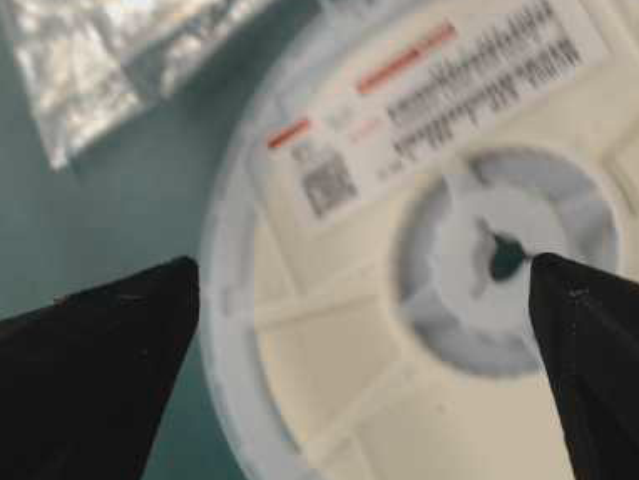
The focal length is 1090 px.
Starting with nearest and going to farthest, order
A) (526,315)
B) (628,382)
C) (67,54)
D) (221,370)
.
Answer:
(628,382) → (526,315) → (221,370) → (67,54)

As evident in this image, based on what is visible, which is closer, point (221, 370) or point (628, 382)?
point (628, 382)

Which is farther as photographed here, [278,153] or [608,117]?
[278,153]

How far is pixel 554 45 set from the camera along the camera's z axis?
27.5 centimetres

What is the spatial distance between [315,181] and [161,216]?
0.184ft

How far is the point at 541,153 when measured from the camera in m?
0.271

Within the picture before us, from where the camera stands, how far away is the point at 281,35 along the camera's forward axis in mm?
320

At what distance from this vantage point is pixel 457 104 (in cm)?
28.4

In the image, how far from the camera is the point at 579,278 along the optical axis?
0.132 metres

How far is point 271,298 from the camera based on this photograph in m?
0.300

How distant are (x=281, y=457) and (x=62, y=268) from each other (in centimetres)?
10.3

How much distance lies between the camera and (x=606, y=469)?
0.122 metres

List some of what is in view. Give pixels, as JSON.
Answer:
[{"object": "reel", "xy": [546, 243]}]

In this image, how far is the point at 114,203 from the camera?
0.340 m

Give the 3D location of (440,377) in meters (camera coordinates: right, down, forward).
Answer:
(0.031, 0.035, 0.273)

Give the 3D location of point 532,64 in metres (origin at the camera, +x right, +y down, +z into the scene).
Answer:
(0.055, -0.045, 0.277)

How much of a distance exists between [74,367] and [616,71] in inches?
7.48
